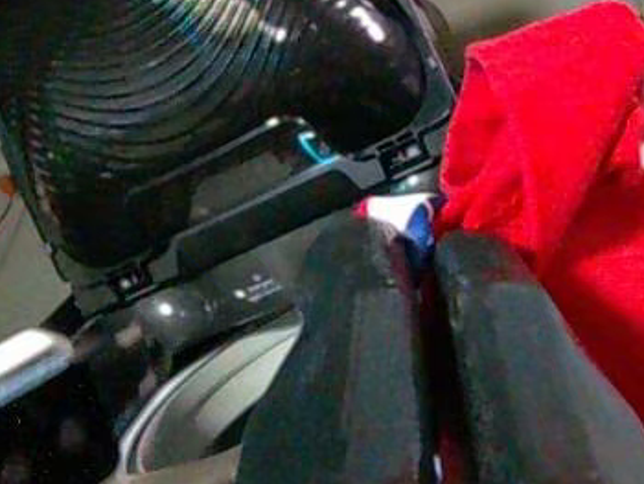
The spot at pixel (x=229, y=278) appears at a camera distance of 36.0in.
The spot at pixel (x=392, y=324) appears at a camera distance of 2.8in.
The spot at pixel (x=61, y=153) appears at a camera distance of 34.1in.
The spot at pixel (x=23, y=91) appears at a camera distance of 33.8in.
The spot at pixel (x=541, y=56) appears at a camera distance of 3.8in.
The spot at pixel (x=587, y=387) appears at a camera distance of 2.6in.
